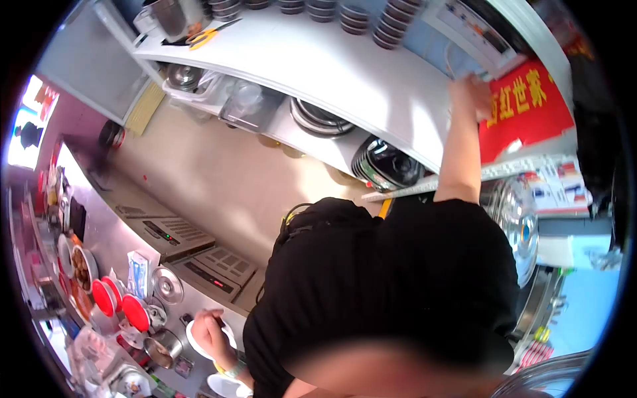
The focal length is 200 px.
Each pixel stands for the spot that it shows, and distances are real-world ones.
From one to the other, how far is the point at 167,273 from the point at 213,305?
8.35 inches

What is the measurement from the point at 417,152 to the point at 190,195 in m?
1.51

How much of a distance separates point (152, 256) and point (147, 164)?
121.2 centimetres

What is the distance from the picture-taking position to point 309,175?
139.2cm

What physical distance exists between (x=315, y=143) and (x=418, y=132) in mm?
543

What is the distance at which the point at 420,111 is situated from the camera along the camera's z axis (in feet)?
1.69

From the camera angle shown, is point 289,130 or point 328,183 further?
point 328,183

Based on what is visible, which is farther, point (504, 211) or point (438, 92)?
point (438, 92)

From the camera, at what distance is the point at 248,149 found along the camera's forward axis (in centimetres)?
150.6

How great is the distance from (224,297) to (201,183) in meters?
1.06

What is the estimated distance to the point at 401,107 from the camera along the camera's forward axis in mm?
512

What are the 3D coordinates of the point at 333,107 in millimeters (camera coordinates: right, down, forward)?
(44, -253, 509)

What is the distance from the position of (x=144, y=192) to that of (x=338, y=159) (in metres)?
1.56

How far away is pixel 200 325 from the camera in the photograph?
0.25m

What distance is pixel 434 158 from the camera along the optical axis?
1.678ft

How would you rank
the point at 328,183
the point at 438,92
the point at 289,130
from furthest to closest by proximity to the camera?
the point at 328,183 > the point at 289,130 > the point at 438,92

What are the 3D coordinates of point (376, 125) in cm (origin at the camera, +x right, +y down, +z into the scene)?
(15.9, -20.2, 50.3)

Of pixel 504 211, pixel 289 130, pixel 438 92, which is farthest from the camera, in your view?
pixel 289 130

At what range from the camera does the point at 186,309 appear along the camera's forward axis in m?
0.56

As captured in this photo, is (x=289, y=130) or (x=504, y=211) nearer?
(x=504, y=211)

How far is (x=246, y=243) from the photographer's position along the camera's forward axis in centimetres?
131.8

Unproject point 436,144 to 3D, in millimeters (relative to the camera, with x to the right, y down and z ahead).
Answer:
(359, -171, 521)

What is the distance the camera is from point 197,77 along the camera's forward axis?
0.82 metres
